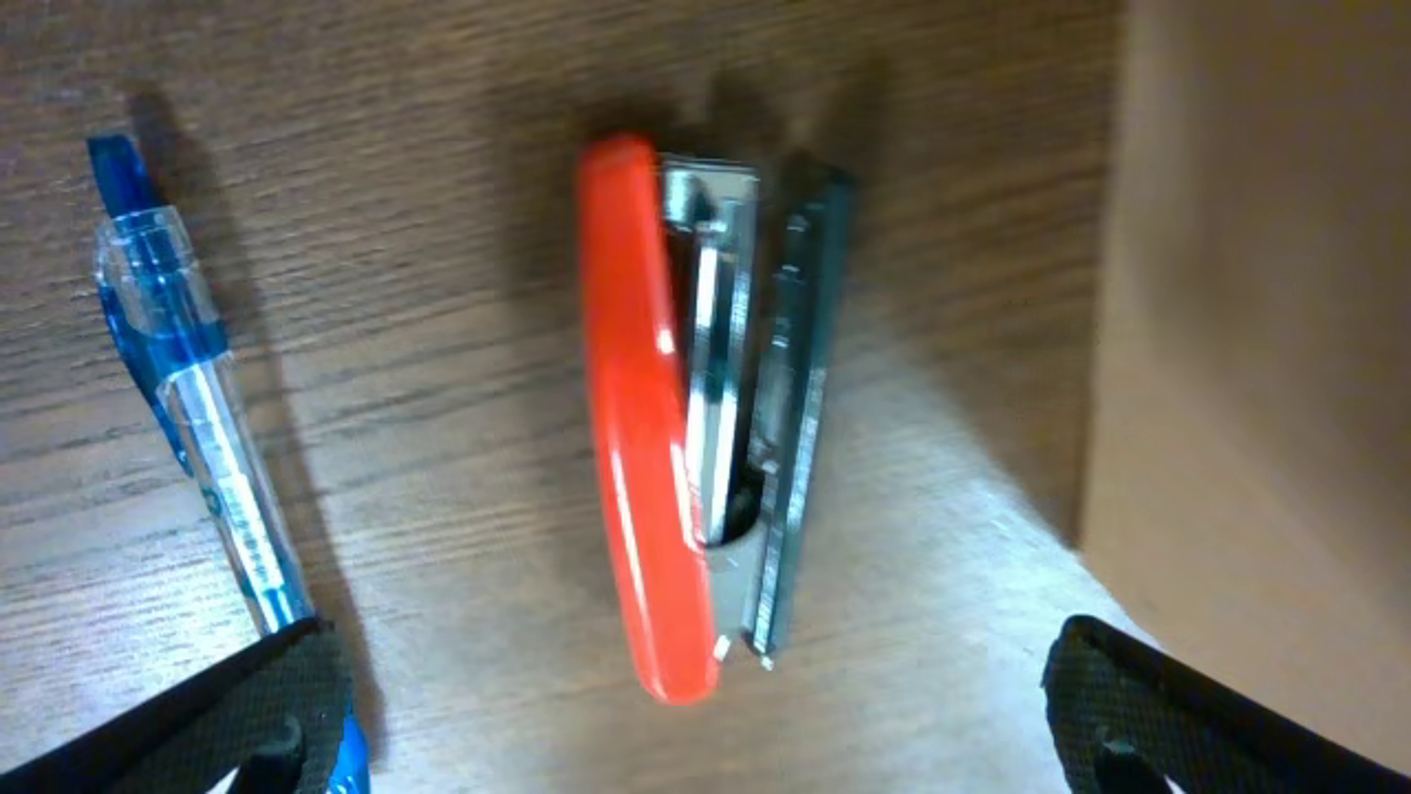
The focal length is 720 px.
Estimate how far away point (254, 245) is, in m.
0.114
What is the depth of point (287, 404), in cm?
12.6
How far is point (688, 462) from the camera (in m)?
0.121
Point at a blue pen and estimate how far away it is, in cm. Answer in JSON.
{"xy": [159, 309], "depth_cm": 10.7}
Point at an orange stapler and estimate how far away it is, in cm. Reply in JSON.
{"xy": [708, 365], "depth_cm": 11.6}
